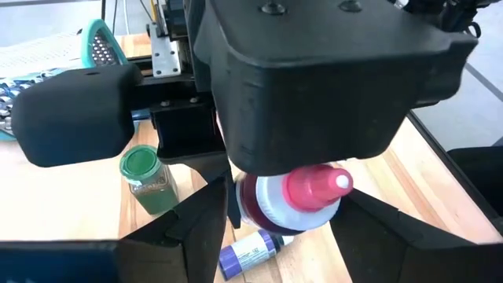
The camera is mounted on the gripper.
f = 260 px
TCP approach offset of the green jar at pixel (145,173) (inches) ... 5.6
required lateral move for the green jar at pixel (145,173) ... left
the red bottle at pixel (288,201) sideways correction (inches; count left as positive) ... -0.1
